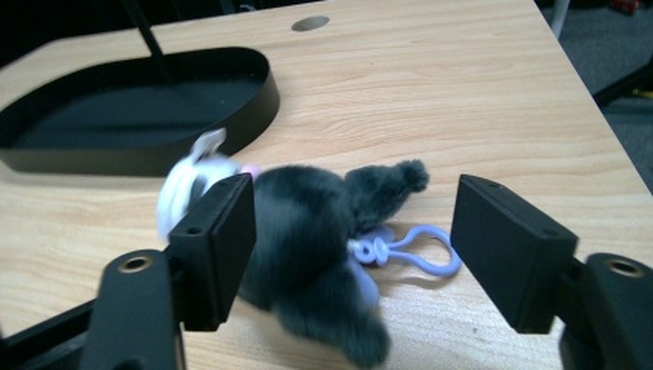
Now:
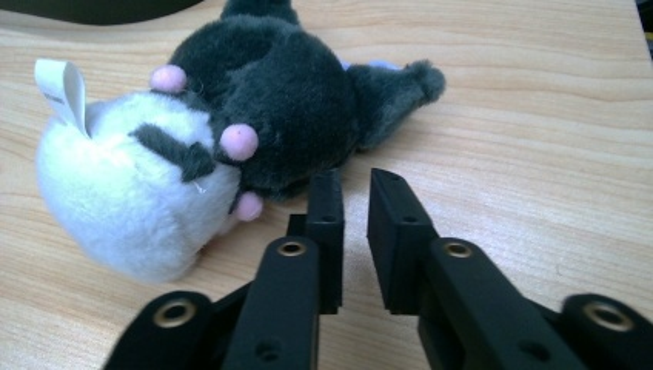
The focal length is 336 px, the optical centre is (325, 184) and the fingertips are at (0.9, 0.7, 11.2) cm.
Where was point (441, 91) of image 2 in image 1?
[426, 181]
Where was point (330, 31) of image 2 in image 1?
[345, 154]
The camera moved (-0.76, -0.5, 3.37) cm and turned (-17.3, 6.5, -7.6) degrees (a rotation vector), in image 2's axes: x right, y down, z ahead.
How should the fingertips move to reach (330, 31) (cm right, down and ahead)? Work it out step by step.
Match in image 1: (345, 154)
Lens distortion: small, but the parallax is too slight for a reliable depth
Depth by eye ≈ 18.0 cm
Right of the camera = (x − centre x) × depth / focal length = (330 − 325) × 18.0 / 336 = 0.3 cm
Down from the camera = (y − centre y) × depth / focal length = (31 − 184) × 18.0 / 336 = -8.2 cm
From the fingertips = (right, down, depth) − fingertips = (0.3, -8.2, 18.0) − (0.9, 0.7, 11.2) = (-0.6, -8.9, 6.8) cm
Would the fingertips close on that exact spot? no
